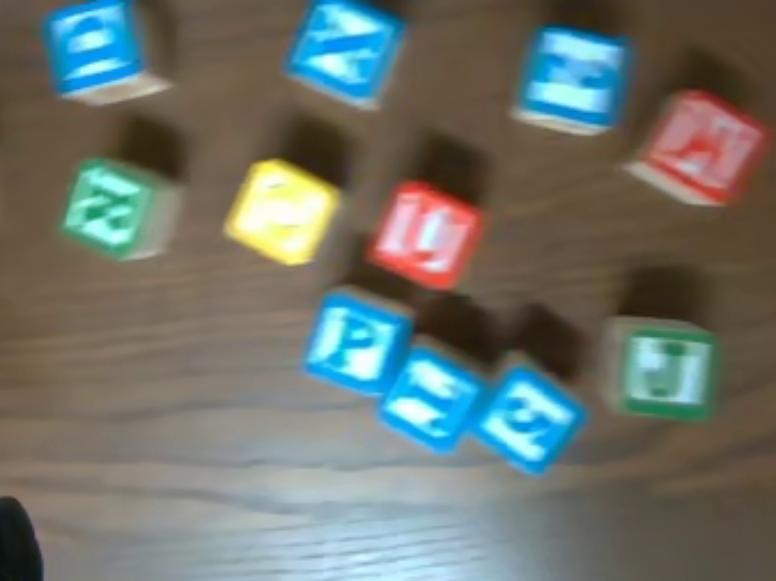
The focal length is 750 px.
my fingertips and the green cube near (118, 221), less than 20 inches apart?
Yes.

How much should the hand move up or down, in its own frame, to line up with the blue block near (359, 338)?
Down: 2.5 inches.

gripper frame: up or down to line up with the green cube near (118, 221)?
Down.

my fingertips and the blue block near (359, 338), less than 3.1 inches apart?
No.

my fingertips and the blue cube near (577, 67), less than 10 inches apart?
Yes.

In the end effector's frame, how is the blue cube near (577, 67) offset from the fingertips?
Right: 2.5 inches, up: 1.1 inches, forward: 7.4 inches.

